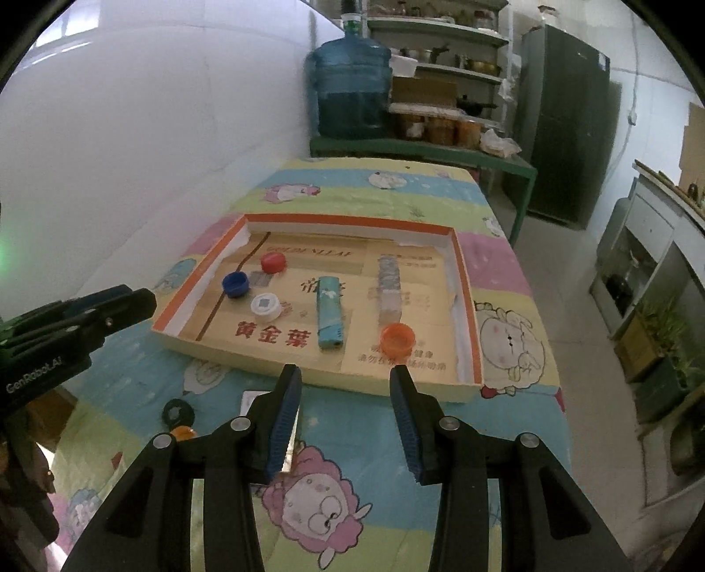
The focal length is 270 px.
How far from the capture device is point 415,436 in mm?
74

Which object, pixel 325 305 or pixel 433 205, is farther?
pixel 433 205

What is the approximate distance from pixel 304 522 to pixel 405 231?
339 mm

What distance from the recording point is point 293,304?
0.277 meters

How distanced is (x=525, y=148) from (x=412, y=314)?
6.332 feet

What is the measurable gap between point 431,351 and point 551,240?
1757 mm

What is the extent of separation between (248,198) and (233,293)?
309 millimetres

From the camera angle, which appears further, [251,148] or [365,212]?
[251,148]

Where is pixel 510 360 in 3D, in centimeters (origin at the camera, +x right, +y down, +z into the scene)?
(15.7, 5.7, 22.5)

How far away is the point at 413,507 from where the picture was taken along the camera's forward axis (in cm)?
14.3

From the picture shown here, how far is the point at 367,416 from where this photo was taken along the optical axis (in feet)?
0.646

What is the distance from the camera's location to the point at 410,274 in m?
0.309

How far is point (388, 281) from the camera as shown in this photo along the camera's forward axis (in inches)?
10.63

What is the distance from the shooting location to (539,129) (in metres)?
1.163

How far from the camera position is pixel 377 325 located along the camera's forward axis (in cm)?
25.9

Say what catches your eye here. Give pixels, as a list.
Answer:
- big blue water jug [352,83]

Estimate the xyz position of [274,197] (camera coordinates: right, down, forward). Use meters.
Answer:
(-0.143, -0.203, 0.490)

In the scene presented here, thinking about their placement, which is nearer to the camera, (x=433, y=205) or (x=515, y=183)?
(x=433, y=205)
